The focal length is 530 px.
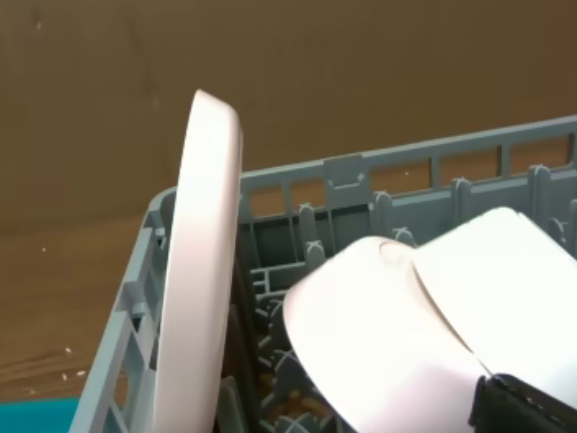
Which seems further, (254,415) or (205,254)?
(254,415)

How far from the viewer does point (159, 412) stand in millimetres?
192

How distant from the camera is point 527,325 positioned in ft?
0.702

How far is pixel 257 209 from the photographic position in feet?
1.428

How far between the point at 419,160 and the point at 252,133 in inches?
9.47

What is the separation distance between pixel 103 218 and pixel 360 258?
456 mm

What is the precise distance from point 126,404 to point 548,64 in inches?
21.50

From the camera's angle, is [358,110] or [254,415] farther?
[358,110]

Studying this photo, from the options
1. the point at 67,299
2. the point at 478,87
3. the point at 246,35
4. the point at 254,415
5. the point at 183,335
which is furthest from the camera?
the point at 478,87

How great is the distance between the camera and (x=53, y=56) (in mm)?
554

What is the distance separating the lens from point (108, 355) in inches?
9.53

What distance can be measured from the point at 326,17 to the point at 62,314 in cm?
39.2

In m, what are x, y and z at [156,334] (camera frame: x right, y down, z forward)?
(-0.080, 0.071, 0.312)

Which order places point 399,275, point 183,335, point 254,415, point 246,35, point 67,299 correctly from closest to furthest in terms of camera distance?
point 183,335 < point 399,275 < point 254,415 < point 67,299 < point 246,35

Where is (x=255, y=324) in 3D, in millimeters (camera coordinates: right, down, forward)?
(-25, 78, 385)

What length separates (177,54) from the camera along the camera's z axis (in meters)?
0.560

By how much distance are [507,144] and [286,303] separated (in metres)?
0.244

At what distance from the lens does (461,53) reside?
1.887ft

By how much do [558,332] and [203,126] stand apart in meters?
0.158

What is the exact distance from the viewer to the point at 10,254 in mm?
585

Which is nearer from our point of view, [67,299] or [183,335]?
[183,335]

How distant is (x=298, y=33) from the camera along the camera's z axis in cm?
55.7

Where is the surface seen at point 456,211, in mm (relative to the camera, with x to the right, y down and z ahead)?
(128, -4, 428)
